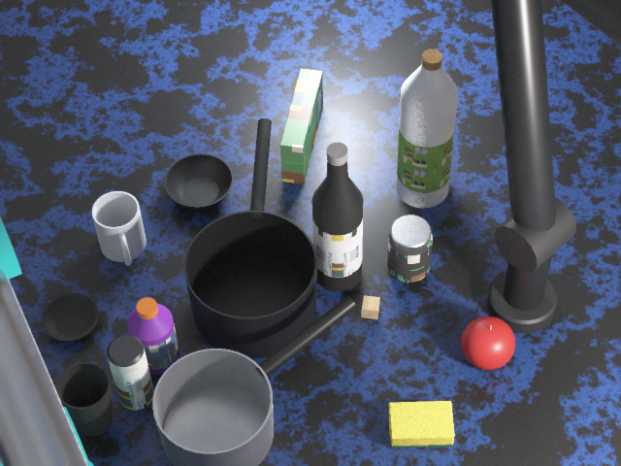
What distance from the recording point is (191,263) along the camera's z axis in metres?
2.018

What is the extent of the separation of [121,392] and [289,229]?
36.0 cm

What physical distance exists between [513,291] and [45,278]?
74.2 cm

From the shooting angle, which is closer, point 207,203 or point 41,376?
point 41,376

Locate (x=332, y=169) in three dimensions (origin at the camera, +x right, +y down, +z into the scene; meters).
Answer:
(0.031, -0.091, 1.876)

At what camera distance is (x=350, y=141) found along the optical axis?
2266 millimetres

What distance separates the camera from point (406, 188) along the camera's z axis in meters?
2.154

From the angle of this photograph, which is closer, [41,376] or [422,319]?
[41,376]

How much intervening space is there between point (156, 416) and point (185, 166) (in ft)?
1.685

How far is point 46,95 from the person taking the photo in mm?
2346

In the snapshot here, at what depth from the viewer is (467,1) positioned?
246.6 centimetres

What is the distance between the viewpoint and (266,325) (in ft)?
6.356

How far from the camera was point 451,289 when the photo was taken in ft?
6.816

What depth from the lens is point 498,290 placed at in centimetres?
203.2

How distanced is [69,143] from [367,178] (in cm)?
52.0

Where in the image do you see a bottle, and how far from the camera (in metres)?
[338,224], 1.939 metres

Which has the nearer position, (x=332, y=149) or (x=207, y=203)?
(x=332, y=149)

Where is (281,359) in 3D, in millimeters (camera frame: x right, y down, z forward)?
(-41, 182, 1894)

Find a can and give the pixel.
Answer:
[130,372]
